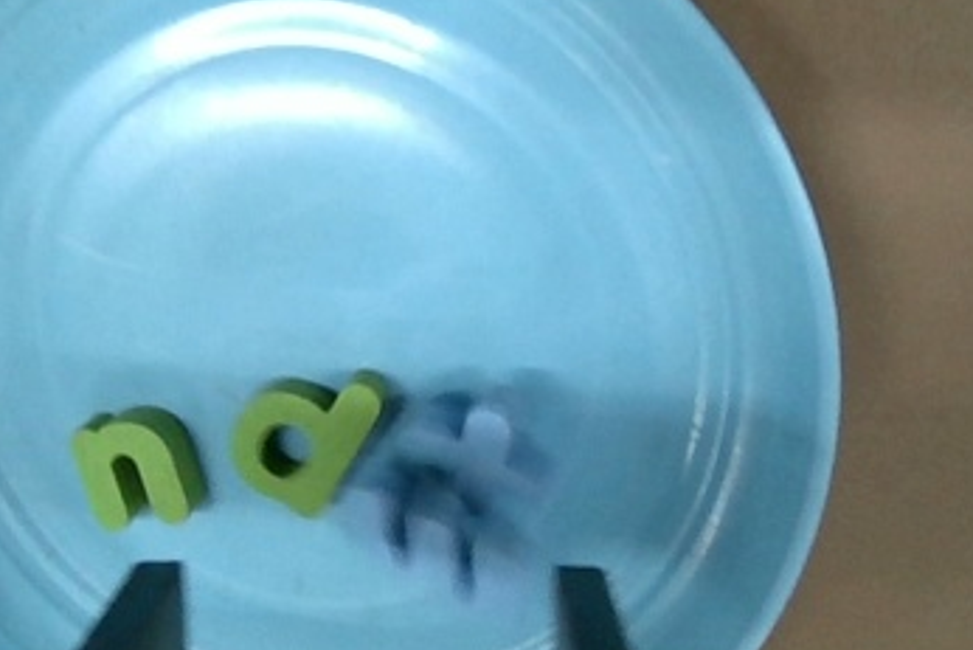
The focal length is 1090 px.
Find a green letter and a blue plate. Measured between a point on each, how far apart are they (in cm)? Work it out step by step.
Green letter: pixel (296, 443), depth ≈ 22.2 cm
Blue plate: pixel (240, 99), depth ≈ 20.9 cm
Offset in the image plane ≈ 6.9 cm
Depth offset = 22.2 − 20.9 = 1.3 cm
Straight-line distance = √(offset in the image plane² + depth offset²) = √(6.9² + 1.3²) = 7.0 cm
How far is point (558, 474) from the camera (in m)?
0.214
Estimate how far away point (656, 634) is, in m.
0.207
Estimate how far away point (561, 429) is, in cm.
21.2
